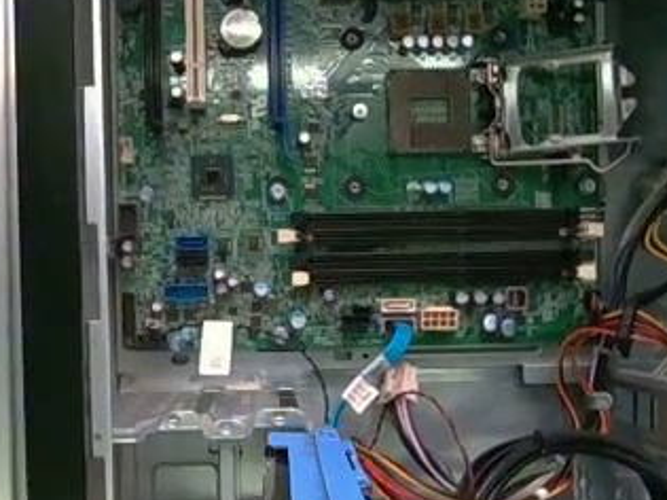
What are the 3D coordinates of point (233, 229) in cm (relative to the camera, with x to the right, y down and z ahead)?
(-5.0, -1.0, 41.8)

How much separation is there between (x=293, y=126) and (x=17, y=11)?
18.0 cm

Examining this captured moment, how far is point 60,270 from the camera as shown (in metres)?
0.260

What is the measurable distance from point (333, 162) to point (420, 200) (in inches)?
1.87

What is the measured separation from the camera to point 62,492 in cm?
25.6

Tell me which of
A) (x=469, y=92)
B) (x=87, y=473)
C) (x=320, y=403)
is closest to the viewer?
(x=87, y=473)

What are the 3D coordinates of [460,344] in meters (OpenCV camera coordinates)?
(0.064, 0.048, 0.427)

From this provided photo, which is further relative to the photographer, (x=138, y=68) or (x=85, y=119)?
(x=138, y=68)

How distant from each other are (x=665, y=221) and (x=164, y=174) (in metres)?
0.259

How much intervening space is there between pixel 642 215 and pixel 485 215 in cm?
7.7

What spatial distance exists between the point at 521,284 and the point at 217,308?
0.153 m

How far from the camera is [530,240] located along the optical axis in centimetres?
42.9

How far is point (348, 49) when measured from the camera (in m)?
0.428

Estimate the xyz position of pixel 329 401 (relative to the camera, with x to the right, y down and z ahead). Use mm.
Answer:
(-2, 75, 411)

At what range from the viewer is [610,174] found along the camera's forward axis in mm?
445

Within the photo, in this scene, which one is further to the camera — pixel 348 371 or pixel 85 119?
pixel 348 371

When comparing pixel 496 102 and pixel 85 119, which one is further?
pixel 496 102

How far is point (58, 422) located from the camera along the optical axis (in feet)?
0.842

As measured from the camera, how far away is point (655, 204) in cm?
42.2

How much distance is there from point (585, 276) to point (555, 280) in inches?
0.71

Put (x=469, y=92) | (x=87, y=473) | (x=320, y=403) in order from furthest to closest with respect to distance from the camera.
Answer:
(x=469, y=92) > (x=320, y=403) > (x=87, y=473)

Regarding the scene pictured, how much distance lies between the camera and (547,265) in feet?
1.398

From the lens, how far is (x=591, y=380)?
0.415 m
